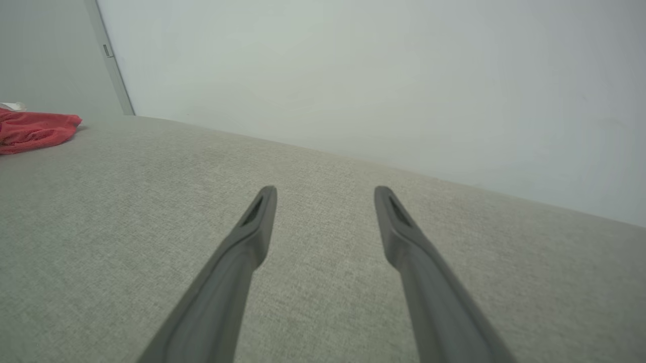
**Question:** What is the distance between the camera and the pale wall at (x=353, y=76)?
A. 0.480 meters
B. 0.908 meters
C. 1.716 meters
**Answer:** A

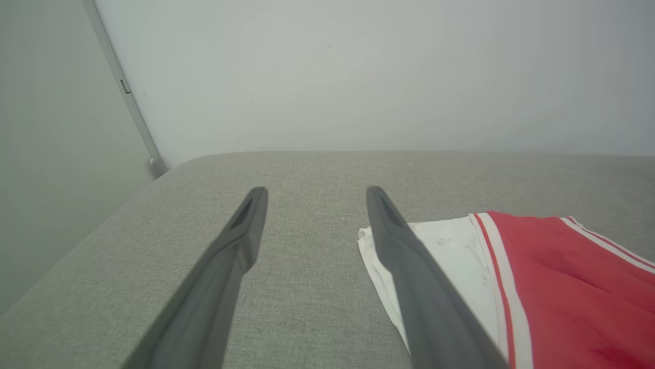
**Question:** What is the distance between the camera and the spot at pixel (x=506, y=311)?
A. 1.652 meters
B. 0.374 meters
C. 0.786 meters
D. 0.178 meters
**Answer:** D

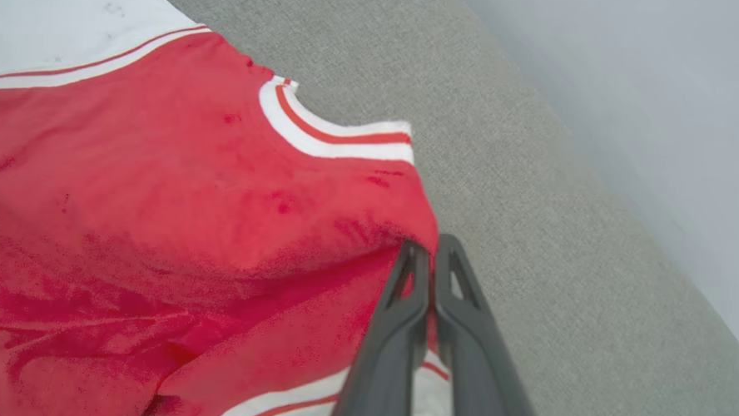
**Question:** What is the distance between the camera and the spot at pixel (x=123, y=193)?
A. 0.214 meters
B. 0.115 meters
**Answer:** A

